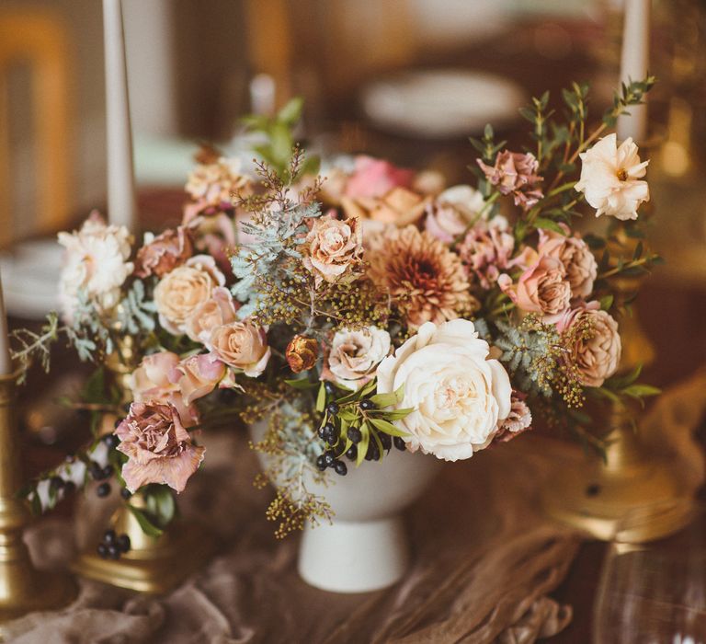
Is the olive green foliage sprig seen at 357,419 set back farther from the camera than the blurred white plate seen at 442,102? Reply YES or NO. NO
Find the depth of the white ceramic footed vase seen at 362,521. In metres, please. 1.063 m
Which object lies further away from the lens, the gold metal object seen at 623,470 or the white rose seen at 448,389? the gold metal object
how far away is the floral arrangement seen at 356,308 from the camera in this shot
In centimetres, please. 95.8 cm
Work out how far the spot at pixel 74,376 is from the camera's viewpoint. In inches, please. 53.7 in
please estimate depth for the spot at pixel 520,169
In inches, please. 38.7 in
